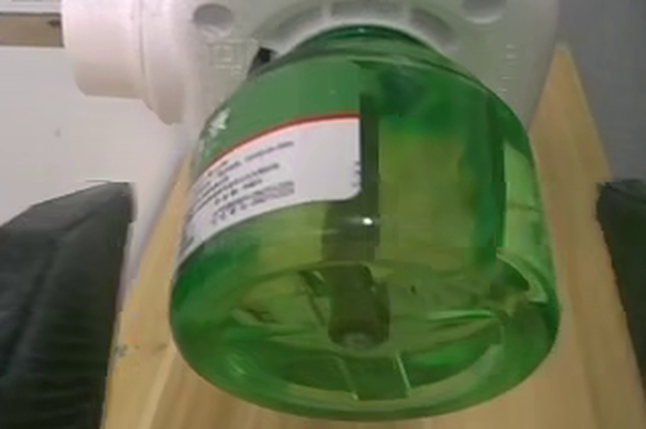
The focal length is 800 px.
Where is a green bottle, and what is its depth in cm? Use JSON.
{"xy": [367, 270], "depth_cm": 8.1}
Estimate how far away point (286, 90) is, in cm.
9.0
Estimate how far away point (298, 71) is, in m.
0.092
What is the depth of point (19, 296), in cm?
7.0
